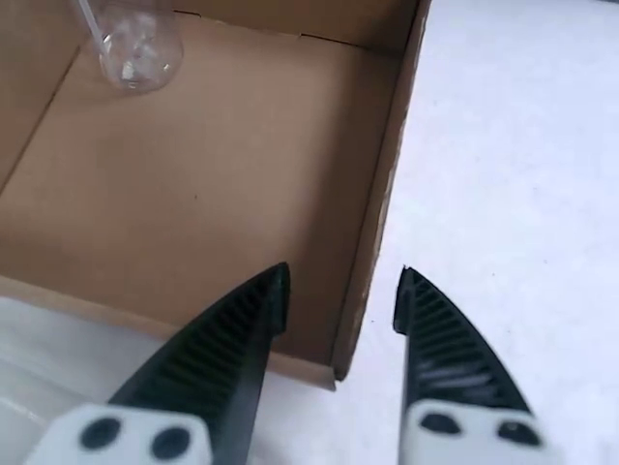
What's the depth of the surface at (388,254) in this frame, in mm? 188mm, roughly.
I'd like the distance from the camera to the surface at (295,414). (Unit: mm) Somewhere near 162mm.
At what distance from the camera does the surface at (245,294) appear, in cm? That's 12.2cm.
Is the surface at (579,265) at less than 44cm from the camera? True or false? true
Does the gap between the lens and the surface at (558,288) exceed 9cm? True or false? true
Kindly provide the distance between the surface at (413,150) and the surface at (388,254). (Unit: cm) 5.5cm or so.
